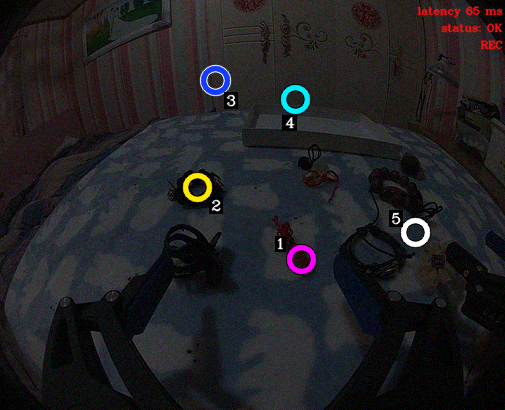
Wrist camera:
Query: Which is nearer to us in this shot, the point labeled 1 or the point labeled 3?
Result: The point labeled 1
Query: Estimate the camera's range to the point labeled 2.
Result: 25.2 centimeters
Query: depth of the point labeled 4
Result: 111.0 centimeters
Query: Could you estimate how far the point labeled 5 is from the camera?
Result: 17.2 centimeters
